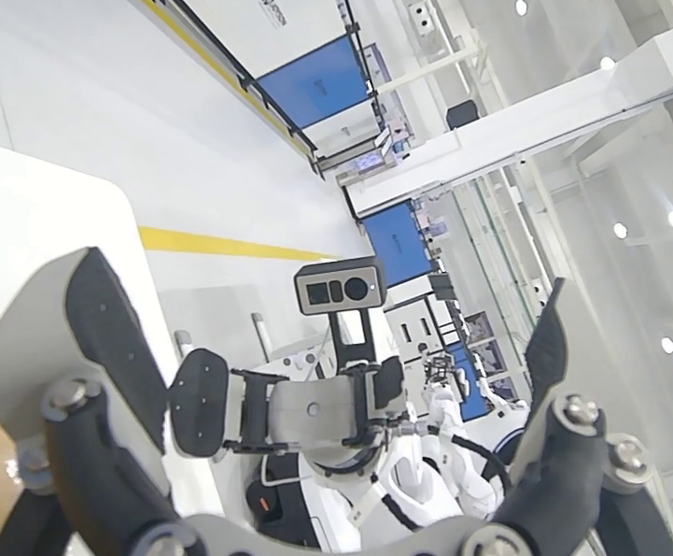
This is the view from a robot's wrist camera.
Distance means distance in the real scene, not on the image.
Going straight from the spot at column 551, row 227 to the spot at column 555, row 166 covers eighty-seven centimetres.
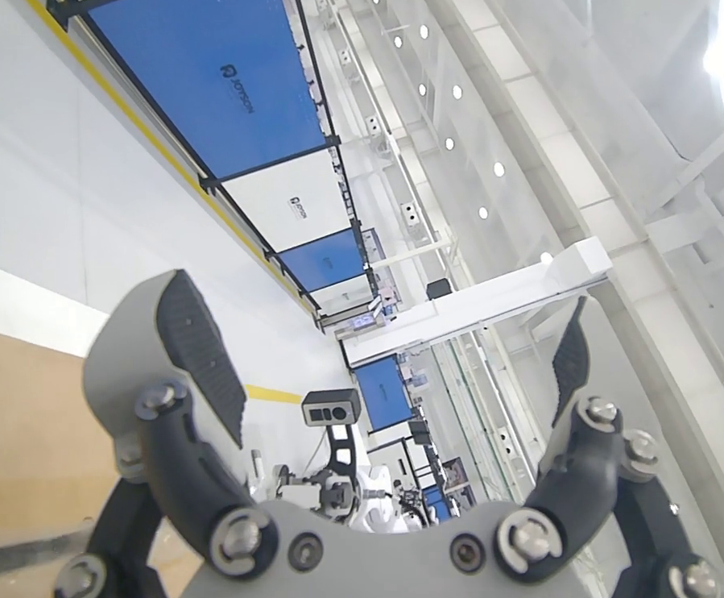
Going straight from the spot at column 138, row 159 to the spot at column 553, row 83 covers five hundred thirty-four centimetres.
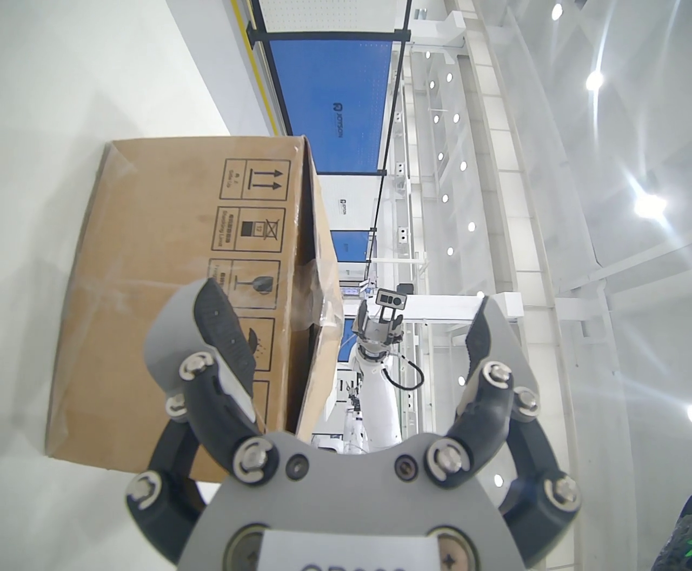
Going straight from the spot at column 416, row 347 to the box at column 183, row 270 covers seven hundred sixteen centimetres.
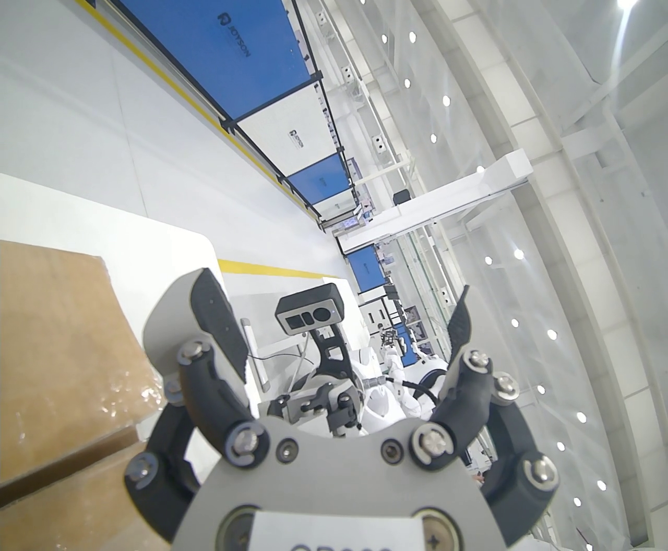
Going straight from the spot at column 279, row 47 to the spot at column 510, row 419 covers two hundred sixty-nine centimetres.
